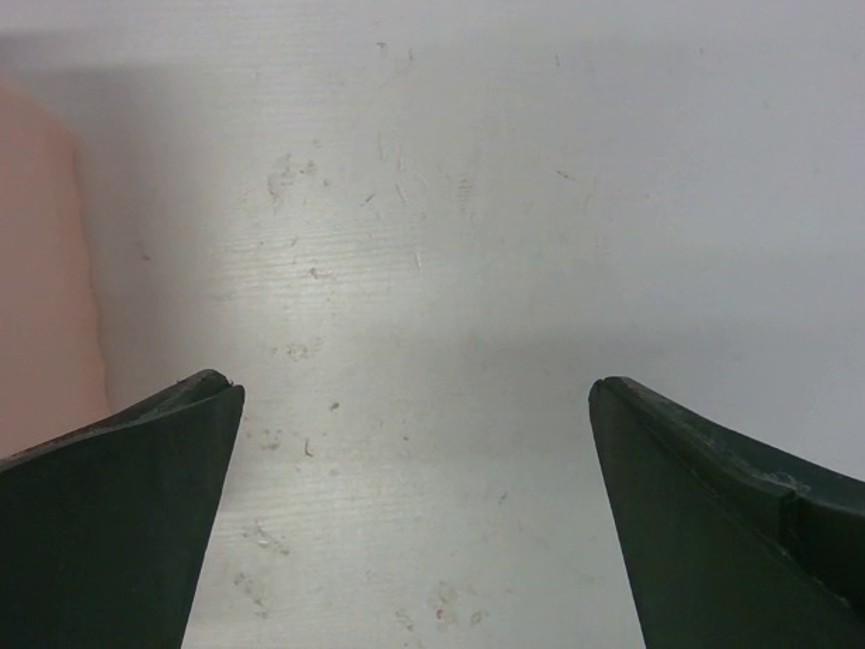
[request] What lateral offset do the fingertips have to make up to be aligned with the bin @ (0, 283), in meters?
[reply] 0.161 m to the left
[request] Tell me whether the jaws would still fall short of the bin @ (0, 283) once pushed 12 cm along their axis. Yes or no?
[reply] no
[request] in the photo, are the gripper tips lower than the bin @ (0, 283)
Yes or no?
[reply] yes
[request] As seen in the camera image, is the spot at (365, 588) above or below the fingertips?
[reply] below
